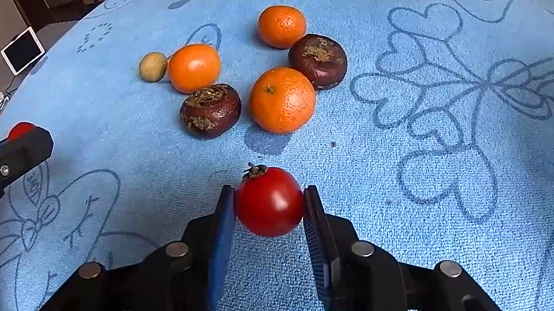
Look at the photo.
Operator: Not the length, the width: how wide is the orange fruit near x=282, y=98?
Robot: 39 mm.
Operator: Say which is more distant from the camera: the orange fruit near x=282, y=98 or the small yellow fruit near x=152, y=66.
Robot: The small yellow fruit.
